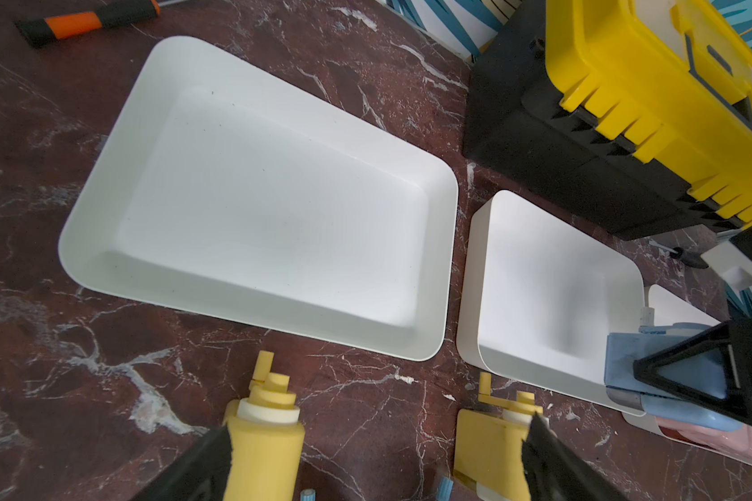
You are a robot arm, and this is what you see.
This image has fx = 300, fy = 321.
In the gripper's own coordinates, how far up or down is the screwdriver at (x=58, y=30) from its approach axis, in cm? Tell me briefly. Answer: Shift 13.4 cm up.
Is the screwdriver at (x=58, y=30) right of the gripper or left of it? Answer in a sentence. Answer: Relative to the end effector, the screwdriver at (x=58, y=30) falls on the left.
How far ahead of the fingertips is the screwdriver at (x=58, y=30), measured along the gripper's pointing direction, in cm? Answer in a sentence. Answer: Projected onto the approach axis, the distance from the fingertips to the screwdriver at (x=58, y=30) comes to 20.7 cm.
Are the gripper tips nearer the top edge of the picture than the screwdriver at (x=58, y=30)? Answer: No.
